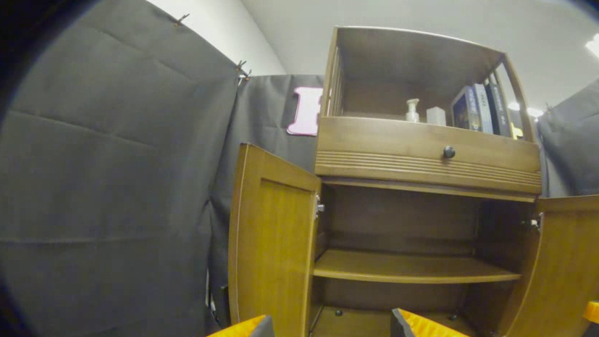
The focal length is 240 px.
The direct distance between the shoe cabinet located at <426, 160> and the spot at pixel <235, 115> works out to 39.9in.
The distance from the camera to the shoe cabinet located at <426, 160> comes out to 12.6in.
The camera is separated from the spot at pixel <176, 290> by 33.5in.
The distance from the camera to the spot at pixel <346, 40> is 21.9in.
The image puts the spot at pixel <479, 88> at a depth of 17.2in.
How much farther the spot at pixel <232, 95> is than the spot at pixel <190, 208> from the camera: 6.8in.
